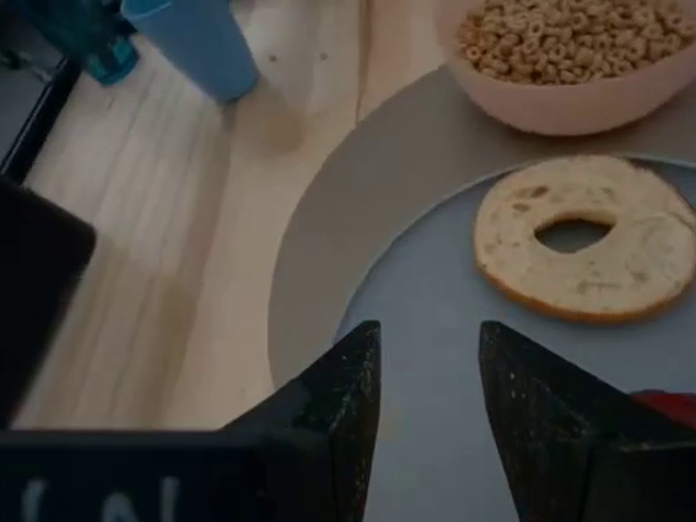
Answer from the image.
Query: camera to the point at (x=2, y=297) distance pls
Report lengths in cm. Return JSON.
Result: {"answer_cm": 36}
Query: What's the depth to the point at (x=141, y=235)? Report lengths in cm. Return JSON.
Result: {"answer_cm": 41}
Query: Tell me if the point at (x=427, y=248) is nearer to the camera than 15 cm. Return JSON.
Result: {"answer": false}
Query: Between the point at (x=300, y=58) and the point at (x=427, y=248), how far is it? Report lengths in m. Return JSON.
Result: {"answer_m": 0.27}
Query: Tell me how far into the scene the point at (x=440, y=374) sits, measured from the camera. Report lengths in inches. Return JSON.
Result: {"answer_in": 10}
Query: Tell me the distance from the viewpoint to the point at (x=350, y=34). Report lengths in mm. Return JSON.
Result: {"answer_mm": 441}
